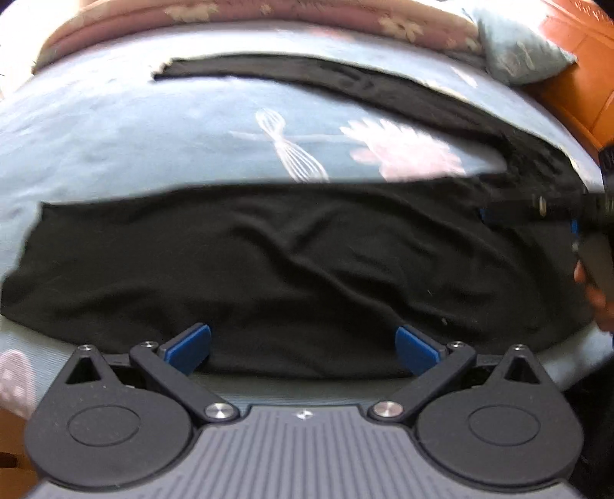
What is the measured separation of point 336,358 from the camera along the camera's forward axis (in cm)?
15.4

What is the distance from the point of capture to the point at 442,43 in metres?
0.738

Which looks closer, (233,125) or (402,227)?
(402,227)

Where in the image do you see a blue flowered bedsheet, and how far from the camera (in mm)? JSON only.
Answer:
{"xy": [153, 146], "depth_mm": 246}

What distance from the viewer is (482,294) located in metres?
0.188

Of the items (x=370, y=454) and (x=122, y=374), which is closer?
(x=370, y=454)

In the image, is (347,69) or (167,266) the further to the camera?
(347,69)

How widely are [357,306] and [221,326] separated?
0.269 feet

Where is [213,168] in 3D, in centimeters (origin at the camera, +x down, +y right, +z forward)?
(-7.9, -7.9, 23.2)

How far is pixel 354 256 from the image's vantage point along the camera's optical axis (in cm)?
19.3

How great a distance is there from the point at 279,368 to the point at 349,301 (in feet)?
0.191

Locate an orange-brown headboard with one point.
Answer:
[576,77]

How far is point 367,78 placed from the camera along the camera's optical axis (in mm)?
407

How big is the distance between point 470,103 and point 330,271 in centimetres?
50.6

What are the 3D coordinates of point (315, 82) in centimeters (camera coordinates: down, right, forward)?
(-25.2, 1.6, 35.1)

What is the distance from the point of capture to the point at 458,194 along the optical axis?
0.822 feet

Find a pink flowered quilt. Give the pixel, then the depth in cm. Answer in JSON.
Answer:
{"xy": [268, 15], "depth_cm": 68.3}

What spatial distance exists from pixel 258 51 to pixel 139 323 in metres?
0.546

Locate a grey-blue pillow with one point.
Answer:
[514,50]

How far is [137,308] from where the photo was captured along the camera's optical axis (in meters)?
0.155

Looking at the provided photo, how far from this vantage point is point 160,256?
0.177m
